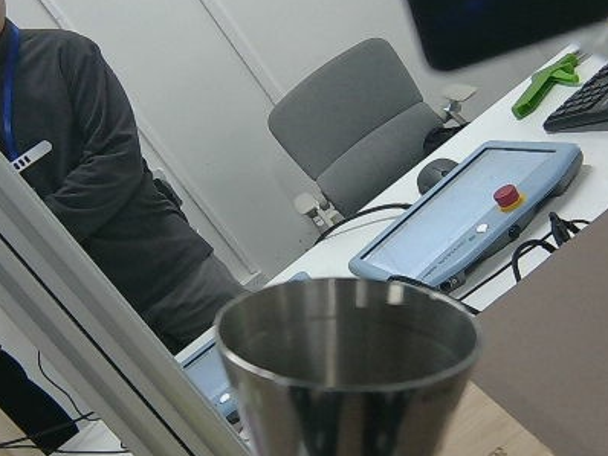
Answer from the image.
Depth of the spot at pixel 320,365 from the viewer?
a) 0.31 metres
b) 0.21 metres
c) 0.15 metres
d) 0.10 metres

c)

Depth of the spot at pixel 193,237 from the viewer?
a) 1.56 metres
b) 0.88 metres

a)

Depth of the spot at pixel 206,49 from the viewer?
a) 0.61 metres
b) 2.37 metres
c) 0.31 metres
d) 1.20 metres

b)

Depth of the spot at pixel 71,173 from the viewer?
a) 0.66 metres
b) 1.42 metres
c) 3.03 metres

b)

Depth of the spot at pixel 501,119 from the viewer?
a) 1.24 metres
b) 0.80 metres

a)

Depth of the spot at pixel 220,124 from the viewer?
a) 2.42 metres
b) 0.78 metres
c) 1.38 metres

a)

